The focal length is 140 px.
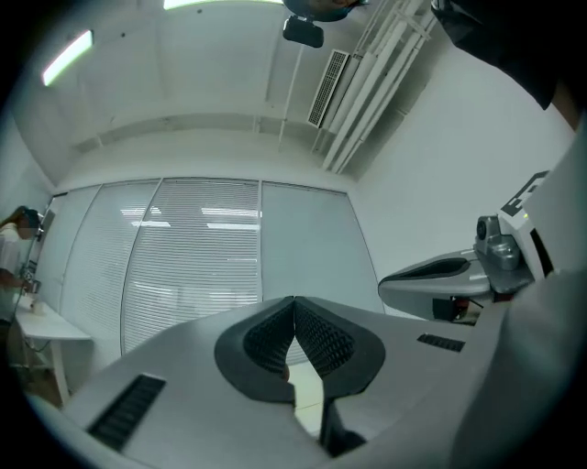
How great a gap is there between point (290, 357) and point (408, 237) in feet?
4.588

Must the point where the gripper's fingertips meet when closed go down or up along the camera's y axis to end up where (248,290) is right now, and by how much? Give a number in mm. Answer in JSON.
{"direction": "down", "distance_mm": 363}

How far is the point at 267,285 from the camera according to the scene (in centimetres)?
96.7

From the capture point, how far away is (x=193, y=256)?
0.904m

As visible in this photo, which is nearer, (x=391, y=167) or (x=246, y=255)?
(x=246, y=255)

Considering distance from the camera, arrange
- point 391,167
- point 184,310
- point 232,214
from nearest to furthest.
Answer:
point 184,310 < point 232,214 < point 391,167

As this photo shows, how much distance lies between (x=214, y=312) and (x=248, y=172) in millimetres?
1393

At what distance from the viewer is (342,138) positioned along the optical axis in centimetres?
151.2

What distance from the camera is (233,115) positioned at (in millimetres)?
1604

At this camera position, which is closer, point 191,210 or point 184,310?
point 184,310

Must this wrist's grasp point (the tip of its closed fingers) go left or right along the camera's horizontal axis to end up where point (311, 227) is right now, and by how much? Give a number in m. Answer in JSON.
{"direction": "right", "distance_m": 0.155}

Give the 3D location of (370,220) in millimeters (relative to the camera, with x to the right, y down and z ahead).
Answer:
(938, -149, 1595)

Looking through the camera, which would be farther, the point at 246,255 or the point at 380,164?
the point at 380,164

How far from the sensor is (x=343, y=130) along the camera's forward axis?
4.687 feet

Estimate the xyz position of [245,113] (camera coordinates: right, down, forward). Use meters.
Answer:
(-0.680, -1.653, 1.504)

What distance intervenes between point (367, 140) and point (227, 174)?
2019 mm

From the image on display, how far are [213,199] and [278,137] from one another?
1559 millimetres

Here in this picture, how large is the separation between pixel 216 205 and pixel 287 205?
68.1cm

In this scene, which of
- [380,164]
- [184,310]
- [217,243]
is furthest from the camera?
[380,164]

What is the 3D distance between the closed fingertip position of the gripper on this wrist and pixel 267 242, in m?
1.051

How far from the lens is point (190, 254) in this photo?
0.904m

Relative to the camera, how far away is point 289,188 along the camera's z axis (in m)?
1.523

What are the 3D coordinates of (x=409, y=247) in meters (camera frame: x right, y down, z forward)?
(1.056, 0.144, 1.056)

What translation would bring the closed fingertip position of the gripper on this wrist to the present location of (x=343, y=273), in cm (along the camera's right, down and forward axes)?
(43.1, 31.9, 106.9)

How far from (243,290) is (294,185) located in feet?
3.965

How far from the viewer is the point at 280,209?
134.0cm

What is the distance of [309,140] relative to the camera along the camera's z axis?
7.183 ft
